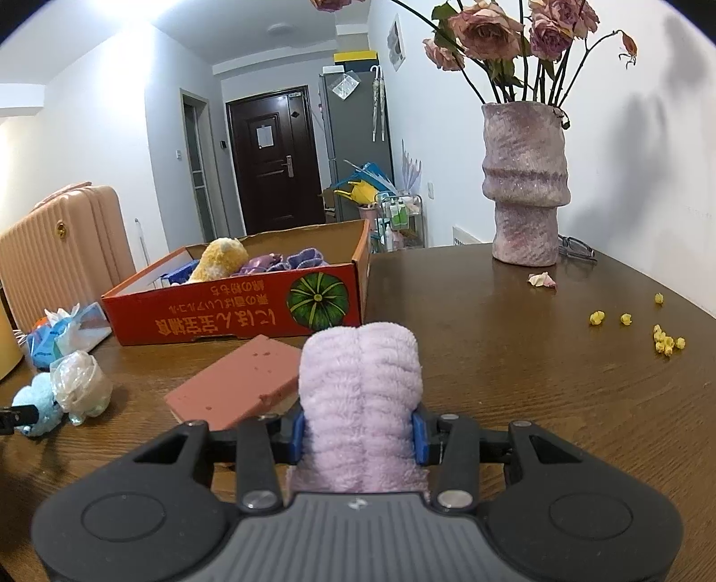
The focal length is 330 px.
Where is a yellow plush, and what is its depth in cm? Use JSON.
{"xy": [222, 264], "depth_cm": 36.8}
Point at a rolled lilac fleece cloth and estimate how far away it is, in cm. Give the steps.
Location: (360, 394)
Endpoints: (302, 409), (416, 406)
Size in pixels = sqrt((416 - 302)**2 + (409 - 406)**2) = 114 px
True size ~ 4.1 cm
Depth = focal length * true size / size in pixels = 330 * 4.1 / 114 = 11.9 cm
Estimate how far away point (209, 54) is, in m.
2.790
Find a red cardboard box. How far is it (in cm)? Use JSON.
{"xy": [233, 308], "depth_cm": 31.8}
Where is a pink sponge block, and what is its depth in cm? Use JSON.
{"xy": [236, 384], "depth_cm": 21.3}
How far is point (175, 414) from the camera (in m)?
0.201
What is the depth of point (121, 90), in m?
1.715
